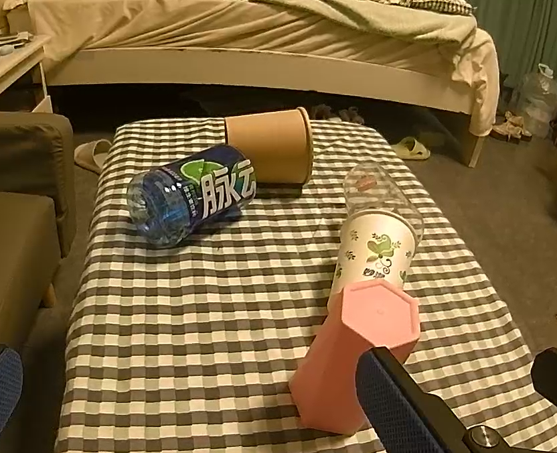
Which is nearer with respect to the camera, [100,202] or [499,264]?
[100,202]

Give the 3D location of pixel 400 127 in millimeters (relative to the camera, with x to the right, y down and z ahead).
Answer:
(589, -455, 1850)

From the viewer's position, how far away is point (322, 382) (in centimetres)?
23.8

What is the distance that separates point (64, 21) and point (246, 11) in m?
0.653

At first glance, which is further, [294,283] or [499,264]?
[499,264]

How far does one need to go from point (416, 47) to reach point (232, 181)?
1.363 m

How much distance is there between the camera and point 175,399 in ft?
0.840

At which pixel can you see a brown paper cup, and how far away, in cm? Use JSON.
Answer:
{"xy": [270, 153], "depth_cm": 42.7}

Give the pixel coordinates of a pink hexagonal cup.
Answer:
(351, 350)

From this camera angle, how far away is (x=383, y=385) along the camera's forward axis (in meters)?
0.097

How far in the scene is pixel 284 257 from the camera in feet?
1.260

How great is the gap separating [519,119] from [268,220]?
250.1 cm

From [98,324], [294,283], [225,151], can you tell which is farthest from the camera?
[225,151]

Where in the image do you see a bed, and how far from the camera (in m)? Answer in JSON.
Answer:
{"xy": [237, 14], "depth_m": 1.299}

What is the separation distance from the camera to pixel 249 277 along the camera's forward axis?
14.09 inches

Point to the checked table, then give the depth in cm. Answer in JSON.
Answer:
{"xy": [203, 443], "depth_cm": 23.5}

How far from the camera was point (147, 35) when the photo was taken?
4.233 feet

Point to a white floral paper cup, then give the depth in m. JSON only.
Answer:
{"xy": [373, 249], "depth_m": 0.320}

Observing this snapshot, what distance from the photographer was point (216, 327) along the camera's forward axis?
1.016ft

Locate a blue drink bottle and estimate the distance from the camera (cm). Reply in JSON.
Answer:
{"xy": [187, 193], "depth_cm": 34.1}

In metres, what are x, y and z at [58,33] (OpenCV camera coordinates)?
(-0.752, -0.707, 1.208)

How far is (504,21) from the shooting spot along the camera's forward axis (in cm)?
285.2

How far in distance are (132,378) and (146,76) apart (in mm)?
1329
